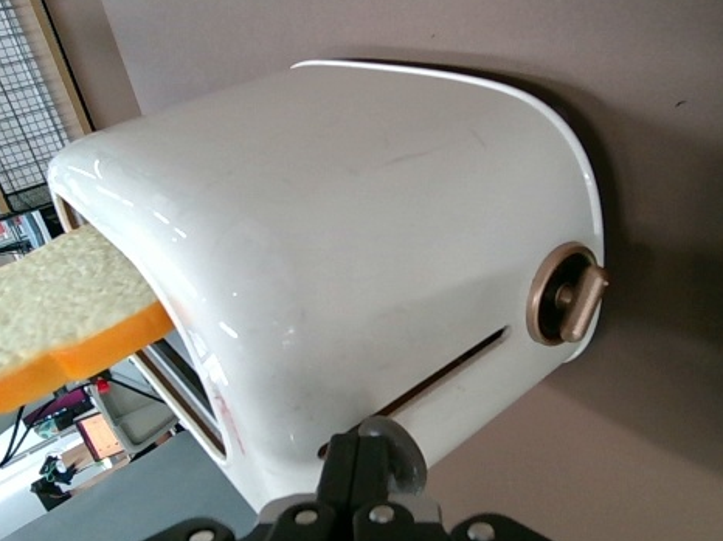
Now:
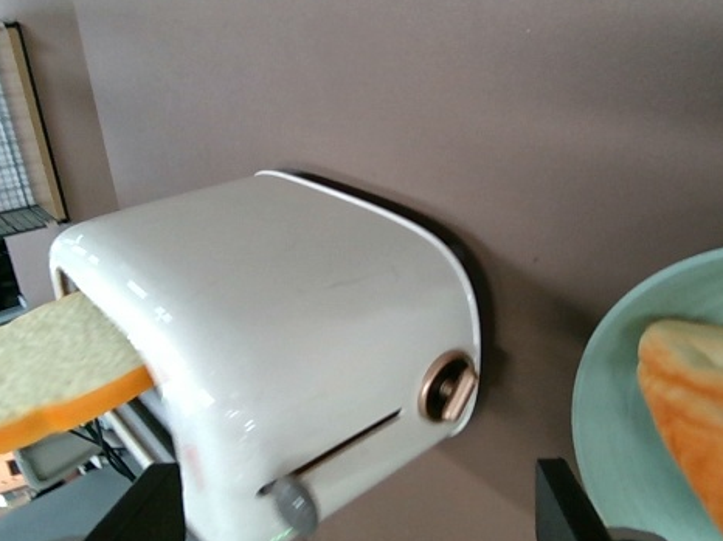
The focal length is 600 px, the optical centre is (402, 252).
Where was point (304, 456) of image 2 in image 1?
[380, 397]
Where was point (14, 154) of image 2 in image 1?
[54, 119]
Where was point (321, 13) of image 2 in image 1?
out of view
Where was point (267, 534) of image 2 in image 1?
hidden
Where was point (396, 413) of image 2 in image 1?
[500, 332]
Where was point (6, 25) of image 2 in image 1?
out of view
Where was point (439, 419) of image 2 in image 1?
[558, 338]
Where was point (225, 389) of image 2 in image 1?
[256, 310]
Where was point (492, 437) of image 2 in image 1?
[619, 361]
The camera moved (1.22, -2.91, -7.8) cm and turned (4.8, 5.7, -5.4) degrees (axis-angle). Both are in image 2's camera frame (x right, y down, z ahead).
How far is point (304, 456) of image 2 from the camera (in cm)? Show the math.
Same point in image 1: (380, 397)
Lens distortion: small
Corrected for the turn = (380, 397) rotated by (-4.8, -5.7, 5.4) degrees = (302, 447)
Shift in y = 447 - 456 = -9 px, too small to triangulate
Depth ≈ 24.6 cm
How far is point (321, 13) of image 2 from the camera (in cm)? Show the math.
Same point in image 1: out of view, so can't triangulate
Depth ≈ 35.6 cm
